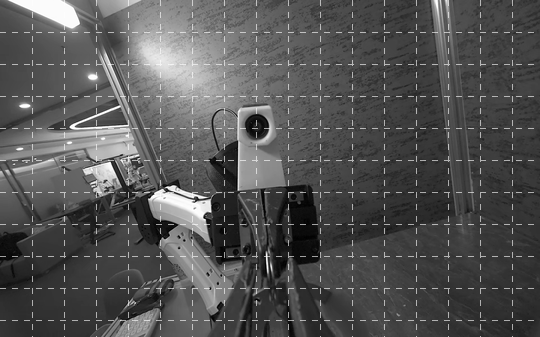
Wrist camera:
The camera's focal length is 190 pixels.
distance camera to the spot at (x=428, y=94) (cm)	61
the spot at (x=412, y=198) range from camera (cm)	68
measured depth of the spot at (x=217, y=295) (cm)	41
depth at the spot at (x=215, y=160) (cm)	27
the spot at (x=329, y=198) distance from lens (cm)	70
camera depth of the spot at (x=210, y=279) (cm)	43
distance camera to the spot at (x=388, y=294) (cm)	47
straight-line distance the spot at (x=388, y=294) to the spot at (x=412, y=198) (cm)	36
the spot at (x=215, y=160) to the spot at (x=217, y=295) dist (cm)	31
